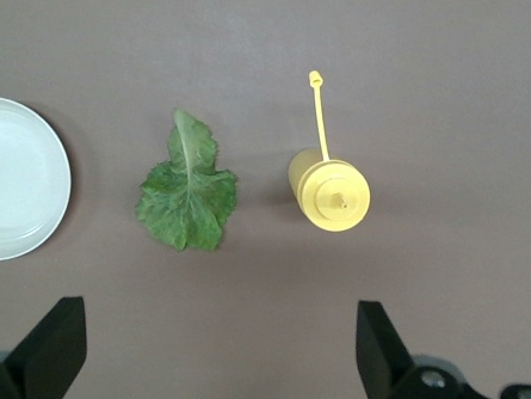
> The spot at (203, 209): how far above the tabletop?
About 0.6 in
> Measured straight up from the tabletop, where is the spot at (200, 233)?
About 0.6 in
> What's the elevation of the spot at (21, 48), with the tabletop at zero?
About 0.0 in
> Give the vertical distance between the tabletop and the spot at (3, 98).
About 0.9 in
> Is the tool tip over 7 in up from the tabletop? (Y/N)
Y
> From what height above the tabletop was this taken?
About 22.4 in
